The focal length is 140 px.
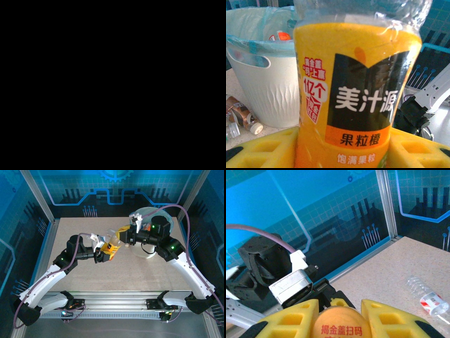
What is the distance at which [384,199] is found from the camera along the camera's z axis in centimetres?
79.2

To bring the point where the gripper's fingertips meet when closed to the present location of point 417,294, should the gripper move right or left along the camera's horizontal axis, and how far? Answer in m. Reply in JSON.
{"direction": "right", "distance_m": 0.283}

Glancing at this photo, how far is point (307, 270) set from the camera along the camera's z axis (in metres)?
0.166

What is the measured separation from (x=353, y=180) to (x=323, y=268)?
50.6 cm

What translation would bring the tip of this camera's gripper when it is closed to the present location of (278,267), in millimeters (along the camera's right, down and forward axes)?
(-100, -15, 131)

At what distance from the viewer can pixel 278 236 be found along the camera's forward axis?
23.7 cm

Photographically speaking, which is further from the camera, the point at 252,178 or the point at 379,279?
the point at 379,279

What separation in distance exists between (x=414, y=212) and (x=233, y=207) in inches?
32.54

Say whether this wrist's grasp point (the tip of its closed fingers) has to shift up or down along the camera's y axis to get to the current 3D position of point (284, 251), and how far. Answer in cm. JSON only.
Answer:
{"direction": "up", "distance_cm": 4.1}

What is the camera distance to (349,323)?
0.062 metres

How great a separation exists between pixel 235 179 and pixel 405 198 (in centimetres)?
75.7

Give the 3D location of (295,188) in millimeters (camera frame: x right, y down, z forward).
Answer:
(-192, -296, 607)

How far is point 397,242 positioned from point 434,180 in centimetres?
37.4

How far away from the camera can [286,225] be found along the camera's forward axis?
0.655 m

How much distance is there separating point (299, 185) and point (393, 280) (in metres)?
0.606

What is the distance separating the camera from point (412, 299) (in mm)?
532

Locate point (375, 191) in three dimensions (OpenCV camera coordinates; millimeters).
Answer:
(208, -361, 764)

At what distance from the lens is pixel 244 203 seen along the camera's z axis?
0.555 meters

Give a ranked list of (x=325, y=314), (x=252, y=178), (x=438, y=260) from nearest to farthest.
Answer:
1. (x=325, y=314)
2. (x=252, y=178)
3. (x=438, y=260)

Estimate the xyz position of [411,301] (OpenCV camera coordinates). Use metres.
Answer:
(0.281, 0.179, 0.525)

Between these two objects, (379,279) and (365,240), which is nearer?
(379,279)

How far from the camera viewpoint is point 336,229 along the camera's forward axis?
0.767m

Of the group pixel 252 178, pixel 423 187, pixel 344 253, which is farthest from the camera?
pixel 344 253

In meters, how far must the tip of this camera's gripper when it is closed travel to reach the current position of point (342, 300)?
0.113

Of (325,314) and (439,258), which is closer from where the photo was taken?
(325,314)

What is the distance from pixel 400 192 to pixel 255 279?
75.4 cm

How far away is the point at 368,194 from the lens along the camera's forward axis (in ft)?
2.478
